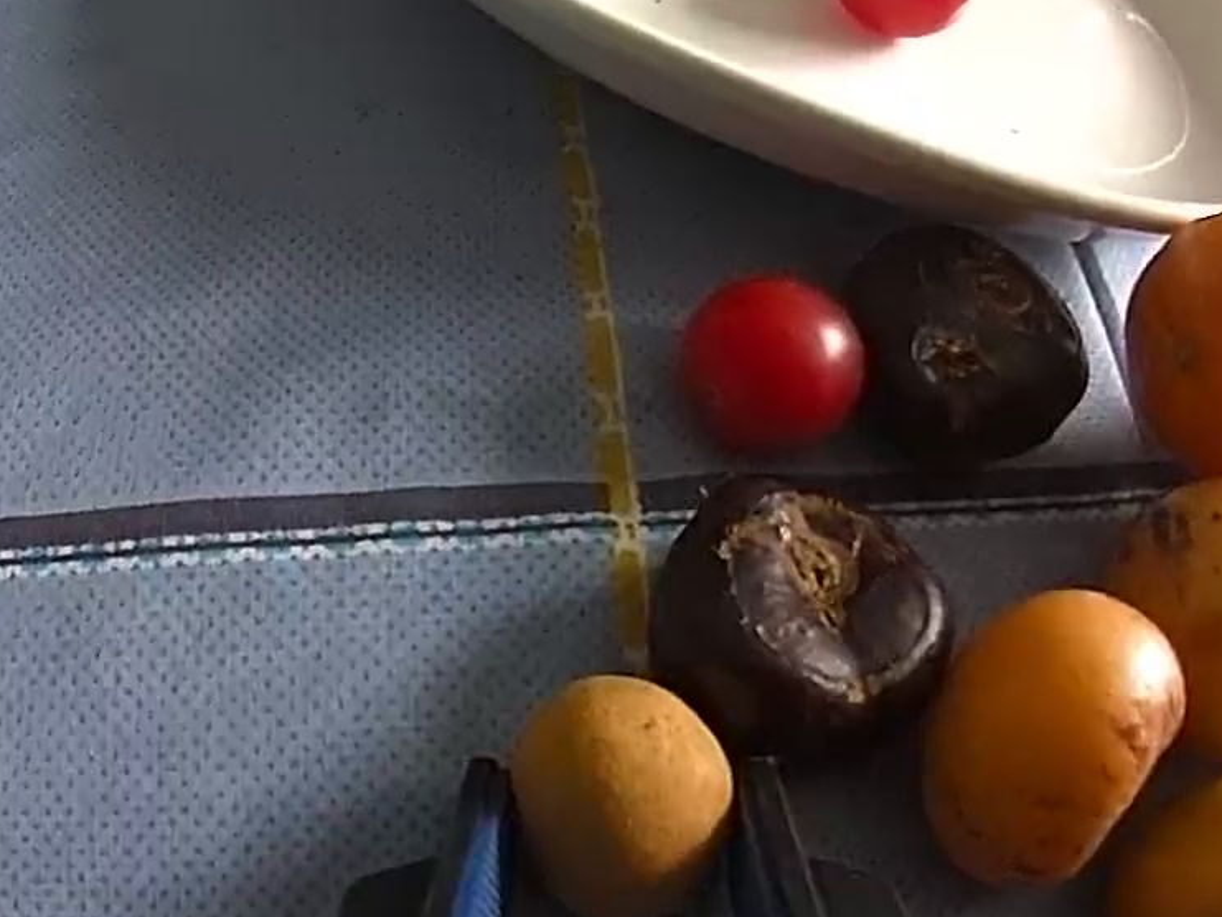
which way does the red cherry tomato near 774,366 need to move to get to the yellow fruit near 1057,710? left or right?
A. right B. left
A.
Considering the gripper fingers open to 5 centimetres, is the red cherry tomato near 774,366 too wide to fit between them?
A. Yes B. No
B.
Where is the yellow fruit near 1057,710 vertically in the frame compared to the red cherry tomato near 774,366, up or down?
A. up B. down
B.
